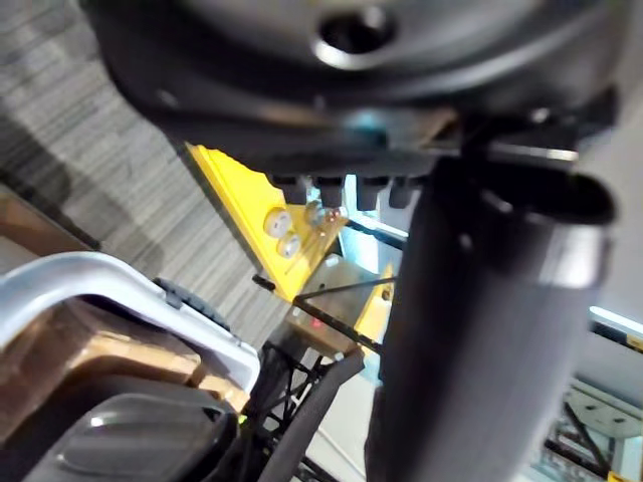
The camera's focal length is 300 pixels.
lens-to-point 255,294 distance (inches): 55.8
camera range to point 37,368 (inches): 8.5
point 109,180 range from camera (inches): 27.5
point-to-point distance point 109,180–point 255,294 (inches): 32.1
dist point 224,183 to point 6,97 (inches): 15.2
range to point 6,97 (inches): 19.8
direct distance point 37,368–point 116,362 (inches): 2.0
point 164,157 distance from viewpoint (inches): 31.0
